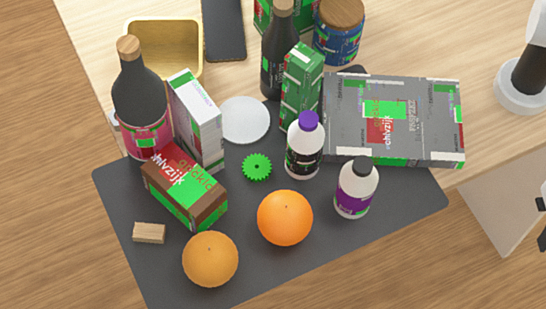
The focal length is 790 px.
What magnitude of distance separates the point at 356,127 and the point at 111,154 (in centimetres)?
102.4

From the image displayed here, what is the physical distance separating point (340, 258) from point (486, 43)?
0.80m

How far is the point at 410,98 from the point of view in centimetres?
131.1

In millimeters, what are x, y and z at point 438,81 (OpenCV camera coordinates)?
(280, -124, 1329)

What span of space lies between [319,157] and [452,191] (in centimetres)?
98.9

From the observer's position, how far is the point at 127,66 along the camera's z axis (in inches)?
40.68

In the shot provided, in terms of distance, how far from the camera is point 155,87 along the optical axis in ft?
3.58

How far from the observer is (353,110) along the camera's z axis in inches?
51.05

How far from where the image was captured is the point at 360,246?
3.993 feet

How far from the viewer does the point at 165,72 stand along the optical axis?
134.8 cm

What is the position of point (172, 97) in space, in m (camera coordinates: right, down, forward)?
(-0.148, -0.084, 1.161)

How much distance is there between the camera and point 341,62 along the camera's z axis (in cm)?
135.3

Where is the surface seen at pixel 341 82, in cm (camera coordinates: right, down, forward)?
(11.5, -12.1, 132.1)

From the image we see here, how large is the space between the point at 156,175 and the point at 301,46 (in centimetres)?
28.8

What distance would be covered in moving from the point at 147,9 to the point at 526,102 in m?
0.68

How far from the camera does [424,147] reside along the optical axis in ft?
4.16

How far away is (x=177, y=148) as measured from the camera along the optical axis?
1.20 m

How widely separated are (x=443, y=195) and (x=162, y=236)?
44.9 centimetres
